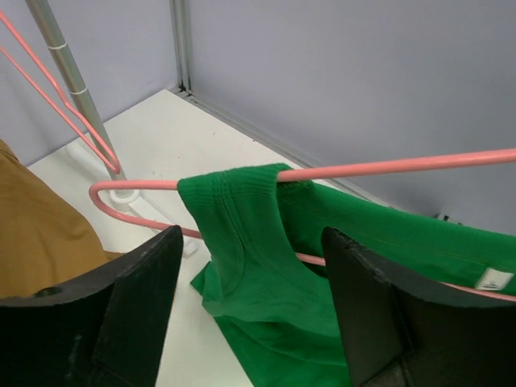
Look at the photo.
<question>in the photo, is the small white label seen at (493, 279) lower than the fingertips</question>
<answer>Yes.</answer>
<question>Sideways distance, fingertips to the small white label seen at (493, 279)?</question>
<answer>With respect to the gripper tips, the lateral displacement of the small white label seen at (493, 279) is 0.120 meters right.</answer>
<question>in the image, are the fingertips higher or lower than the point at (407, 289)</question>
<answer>In the image, the fingertips appear higher than the point at (407, 289).</answer>
